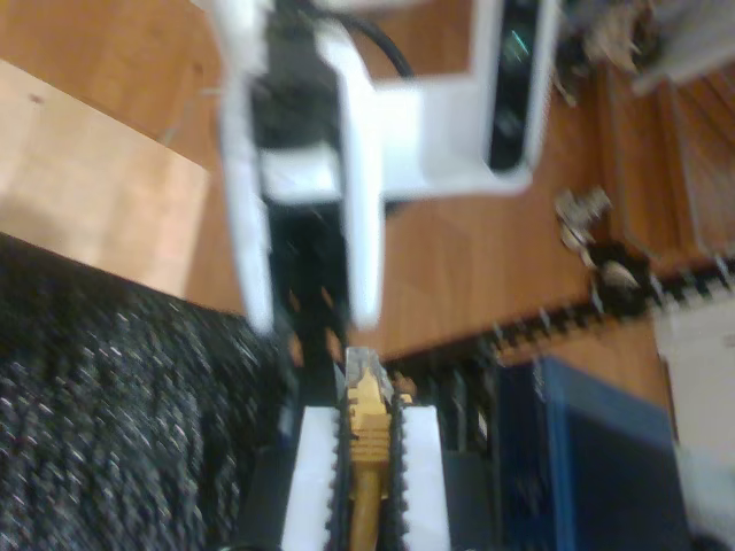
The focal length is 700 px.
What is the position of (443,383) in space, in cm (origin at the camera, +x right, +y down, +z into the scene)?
(5.8, 9.5, 59.9)

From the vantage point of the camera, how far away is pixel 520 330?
0.58 meters

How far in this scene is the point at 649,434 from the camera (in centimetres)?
62.8

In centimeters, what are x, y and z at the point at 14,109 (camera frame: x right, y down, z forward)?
(-32.5, -14.7, 63.3)

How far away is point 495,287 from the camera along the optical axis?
2.88m

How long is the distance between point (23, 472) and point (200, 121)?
68.88 inches

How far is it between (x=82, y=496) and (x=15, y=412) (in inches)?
2.83

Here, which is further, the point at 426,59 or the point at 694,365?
the point at 694,365

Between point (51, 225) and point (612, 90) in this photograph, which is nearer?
point (51, 225)

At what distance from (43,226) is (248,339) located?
7.96 inches

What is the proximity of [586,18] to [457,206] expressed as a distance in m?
2.15

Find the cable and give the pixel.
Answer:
(365, 406)

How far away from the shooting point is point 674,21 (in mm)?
4580

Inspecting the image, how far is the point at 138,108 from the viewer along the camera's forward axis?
1930 millimetres

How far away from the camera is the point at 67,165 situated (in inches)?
25.60

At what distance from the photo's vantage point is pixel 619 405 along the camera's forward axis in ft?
1.98

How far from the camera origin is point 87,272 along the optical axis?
20.31 inches

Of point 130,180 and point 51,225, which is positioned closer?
point 51,225
